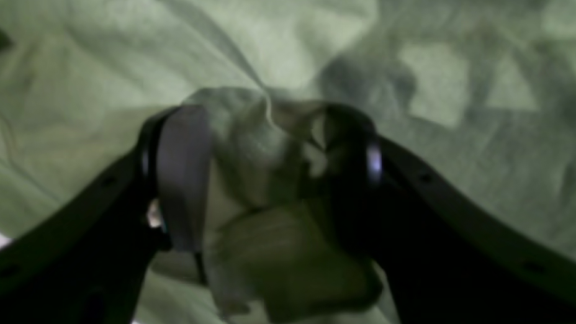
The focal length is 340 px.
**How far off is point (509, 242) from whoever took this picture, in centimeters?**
6.3

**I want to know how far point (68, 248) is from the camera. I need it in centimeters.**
5.9

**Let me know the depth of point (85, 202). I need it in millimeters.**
72

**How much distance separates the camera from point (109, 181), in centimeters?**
8.1

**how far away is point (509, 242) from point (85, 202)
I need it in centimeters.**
8.4

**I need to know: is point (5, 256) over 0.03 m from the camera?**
Yes.

